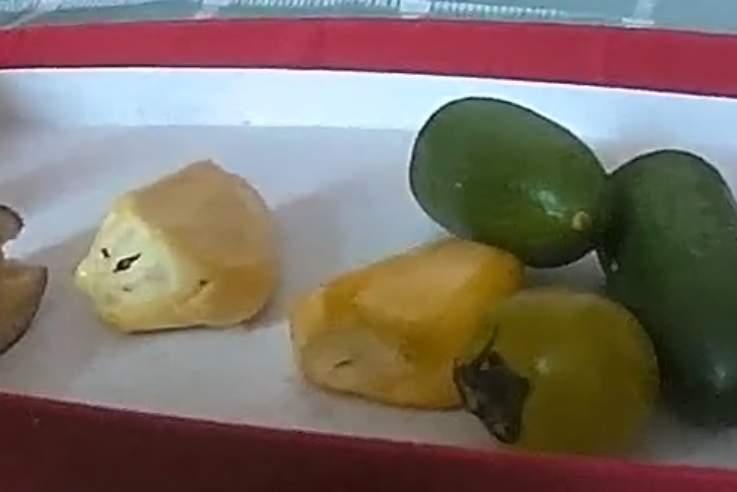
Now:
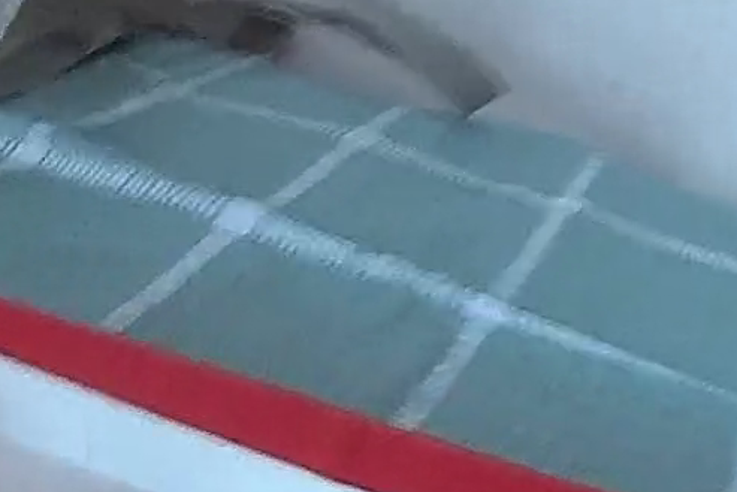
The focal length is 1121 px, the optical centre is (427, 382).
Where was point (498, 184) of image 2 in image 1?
out of view
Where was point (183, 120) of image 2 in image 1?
out of view
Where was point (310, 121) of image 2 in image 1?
out of view
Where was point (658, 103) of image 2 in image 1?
out of view
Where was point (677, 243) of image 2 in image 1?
out of view
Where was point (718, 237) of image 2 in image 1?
out of view
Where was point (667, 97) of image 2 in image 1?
out of view
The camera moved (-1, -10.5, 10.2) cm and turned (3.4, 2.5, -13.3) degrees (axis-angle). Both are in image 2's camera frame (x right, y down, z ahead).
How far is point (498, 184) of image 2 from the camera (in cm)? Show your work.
In image 1: out of view, so can't triangulate
Depth ≈ 43.9 cm
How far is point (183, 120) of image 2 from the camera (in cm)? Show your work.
In image 1: out of view, so can't triangulate
Depth ≈ 43.5 cm
